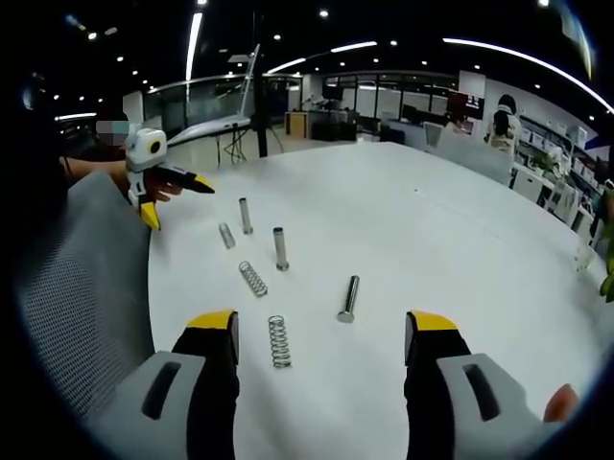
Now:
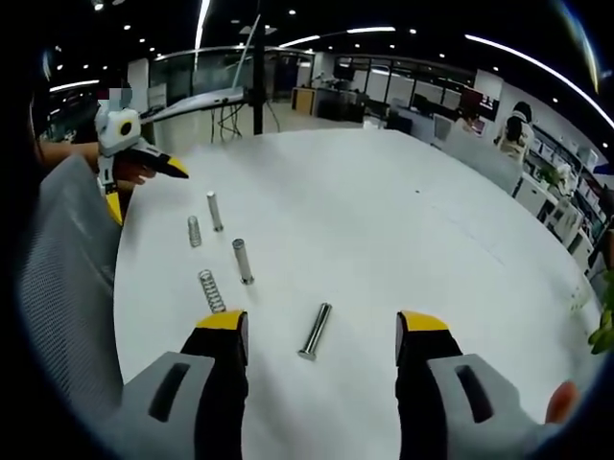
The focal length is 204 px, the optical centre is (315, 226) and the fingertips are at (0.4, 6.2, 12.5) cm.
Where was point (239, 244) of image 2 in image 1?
[279, 231]
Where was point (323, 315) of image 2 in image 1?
[355, 284]
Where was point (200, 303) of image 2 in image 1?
[241, 290]
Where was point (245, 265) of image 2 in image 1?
[282, 252]
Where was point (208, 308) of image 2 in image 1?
[251, 292]
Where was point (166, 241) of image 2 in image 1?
[200, 246]
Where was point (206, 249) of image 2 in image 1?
[240, 249]
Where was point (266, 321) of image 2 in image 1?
[304, 296]
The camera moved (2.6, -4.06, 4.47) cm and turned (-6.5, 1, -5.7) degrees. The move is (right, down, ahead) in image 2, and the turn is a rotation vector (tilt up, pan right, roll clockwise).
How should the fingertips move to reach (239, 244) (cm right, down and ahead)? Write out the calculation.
In image 1: (279, 231)
Lens distortion: small
Without the rotation = (279, 231) rotated by (6.5, -1, 5.7) degrees = (276, 204)
Disparity in y = 204 - 244 = -40 px
Pixels from centre = 204 - 226 = -22 px
Depth = (focal length · move down - pixels from centre · move ahead) / disparity = (204 · (-4.06) - (-22) · 4.47) / (-40) = (-828.24 - (-98.34)) / (-40) = -729.9 / (-40) = 18.2 cm
Right of the camera ≈ -7.2 cm
Down from the camera ≈ 1.7 cm
Offset = (right, down, depth) - fingertips = (-7.2, 1.7, 18.2) - (0.4, 6.2, 12.5) = (-7.6, -4.5, 5.7) cm
Between the fingers? no
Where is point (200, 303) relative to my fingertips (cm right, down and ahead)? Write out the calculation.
In image 1: (241, 290)
Lens distortion: too large to triangulate
Depth ≈ 17.8 cm
Right of the camera ≈ -12.1 cm
Down from the camera ≈ 8.1 cm
Offset = (right, down, depth) - fingertips = (-12.1, 8.1, 17.8) - (0.4, 6.2, 12.5) = (-12.5, 1.9, 5.3) cm
Between the fingers? no
